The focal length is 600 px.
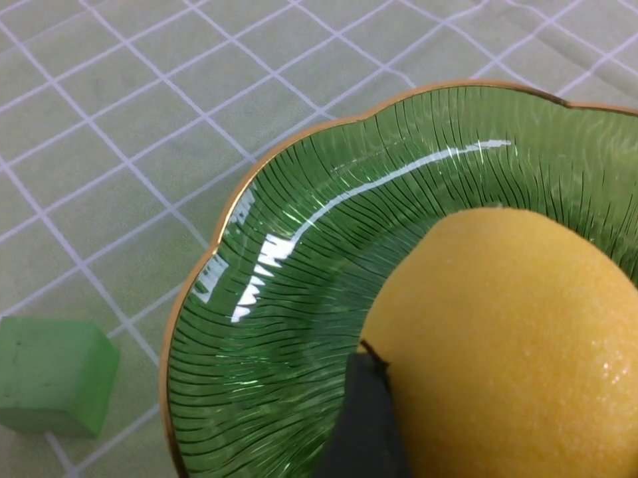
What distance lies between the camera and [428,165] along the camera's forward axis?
268 mm

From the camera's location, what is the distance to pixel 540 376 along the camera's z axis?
0.321 ft

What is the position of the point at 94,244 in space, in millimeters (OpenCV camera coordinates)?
(-109, 3, 289)

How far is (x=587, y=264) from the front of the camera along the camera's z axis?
11.3cm

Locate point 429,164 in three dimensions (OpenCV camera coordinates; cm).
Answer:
(4.9, -3.3, 26.8)

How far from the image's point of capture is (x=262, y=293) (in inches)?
9.46

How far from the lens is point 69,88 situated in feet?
1.168

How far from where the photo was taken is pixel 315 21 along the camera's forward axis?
0.396m

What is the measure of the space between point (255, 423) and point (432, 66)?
24.8 centimetres

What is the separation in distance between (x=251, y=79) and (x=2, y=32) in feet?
0.546

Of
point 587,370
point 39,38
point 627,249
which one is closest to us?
point 587,370

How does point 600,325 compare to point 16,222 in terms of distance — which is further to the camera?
point 16,222

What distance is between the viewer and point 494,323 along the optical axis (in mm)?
104

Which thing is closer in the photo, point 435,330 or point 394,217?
point 435,330

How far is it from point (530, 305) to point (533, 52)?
0.311 meters

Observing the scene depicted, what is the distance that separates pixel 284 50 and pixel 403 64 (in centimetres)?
7.5

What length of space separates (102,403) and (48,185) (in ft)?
0.440

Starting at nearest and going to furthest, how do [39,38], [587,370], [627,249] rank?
[587,370], [627,249], [39,38]

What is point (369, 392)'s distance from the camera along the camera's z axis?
95 mm

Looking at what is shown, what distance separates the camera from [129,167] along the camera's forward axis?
0.319 m

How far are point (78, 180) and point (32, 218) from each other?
31mm

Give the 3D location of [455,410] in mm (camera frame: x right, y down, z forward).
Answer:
(22, 28, 99)

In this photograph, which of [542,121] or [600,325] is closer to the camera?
[600,325]
